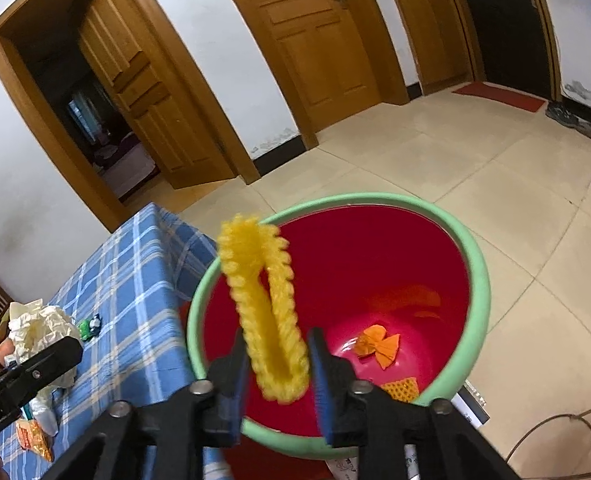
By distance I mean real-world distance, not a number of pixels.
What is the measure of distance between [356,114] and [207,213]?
133.7 centimetres

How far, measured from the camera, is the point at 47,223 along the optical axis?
3.883 feet

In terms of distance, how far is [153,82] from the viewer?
56.62 inches

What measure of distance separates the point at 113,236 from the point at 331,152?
1399 mm

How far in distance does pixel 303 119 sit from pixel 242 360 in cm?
175.1

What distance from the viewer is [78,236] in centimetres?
133.2

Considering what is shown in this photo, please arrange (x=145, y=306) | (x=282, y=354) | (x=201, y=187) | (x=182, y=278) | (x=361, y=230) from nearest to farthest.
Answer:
(x=282, y=354) → (x=145, y=306) → (x=361, y=230) → (x=182, y=278) → (x=201, y=187)

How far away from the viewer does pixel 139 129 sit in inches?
72.92

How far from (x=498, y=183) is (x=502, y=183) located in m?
0.02

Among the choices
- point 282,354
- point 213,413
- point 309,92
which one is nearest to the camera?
point 213,413

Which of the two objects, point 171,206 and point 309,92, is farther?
point 171,206

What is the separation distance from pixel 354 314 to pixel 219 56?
1.50 m

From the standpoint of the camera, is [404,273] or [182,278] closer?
[404,273]

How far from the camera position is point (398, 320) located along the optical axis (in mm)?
383

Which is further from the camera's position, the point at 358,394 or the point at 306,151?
the point at 306,151

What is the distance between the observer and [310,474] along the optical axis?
24.3cm

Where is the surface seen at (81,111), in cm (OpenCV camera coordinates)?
(-296.3, -194.4, 269.2)

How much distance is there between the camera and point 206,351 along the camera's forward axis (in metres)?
0.21

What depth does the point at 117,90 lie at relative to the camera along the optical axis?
157.8cm

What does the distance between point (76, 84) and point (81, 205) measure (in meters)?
2.89

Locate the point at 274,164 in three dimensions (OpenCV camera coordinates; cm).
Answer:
(-13.0, -48.0, 170.1)

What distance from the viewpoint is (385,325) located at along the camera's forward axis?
39.8 centimetres

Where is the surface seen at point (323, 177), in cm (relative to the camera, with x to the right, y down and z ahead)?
(14.7, -33.0, 142.8)
